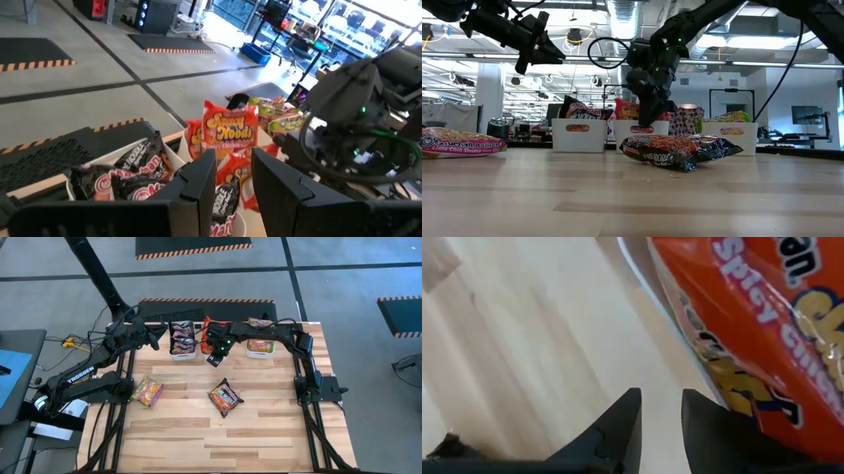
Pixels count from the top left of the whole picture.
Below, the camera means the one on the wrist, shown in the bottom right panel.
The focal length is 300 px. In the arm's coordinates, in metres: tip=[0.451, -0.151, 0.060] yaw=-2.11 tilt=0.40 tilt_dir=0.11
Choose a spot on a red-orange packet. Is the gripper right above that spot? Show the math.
Red-orange packet: at (797, 303)
Where the gripper would land: (680, 378)
Gap right in the image ~ 0.034 m
Gap up in the image ~ 0.031 m
Image right, in the arm's axes = (cos(yaw), sin(yaw)) = (cos(-2.11), sin(-2.11)) = (-0.513, -0.858)
Image up, in the arm's axes = (-sin(yaw), cos(yaw)) = (0.858, -0.513)
Move = gap right * image right + gap up * image up = 0.034 * (-0.513, -0.858) + 0.031 * (0.858, -0.513) = (0.009, -0.045) m
Goal = tip + move = (0.451, -0.151) + (0.009, -0.045) = (0.460, -0.196) m
Distance to move = sqrt(0.009**2 + (-0.045)**2) = 0.046 m
Lined up (within 0.02 m)? 0.046 >= 0.02, so no
